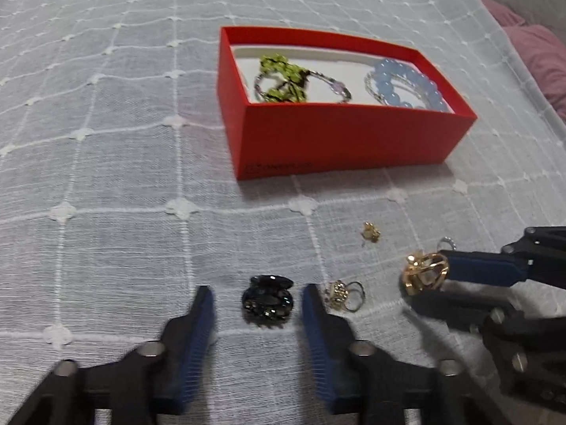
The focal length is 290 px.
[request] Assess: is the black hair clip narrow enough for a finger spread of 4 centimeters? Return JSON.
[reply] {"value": true}
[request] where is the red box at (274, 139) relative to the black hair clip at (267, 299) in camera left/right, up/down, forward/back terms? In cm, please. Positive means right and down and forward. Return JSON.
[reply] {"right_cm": 0.4, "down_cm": -7.8, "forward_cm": 2.4}
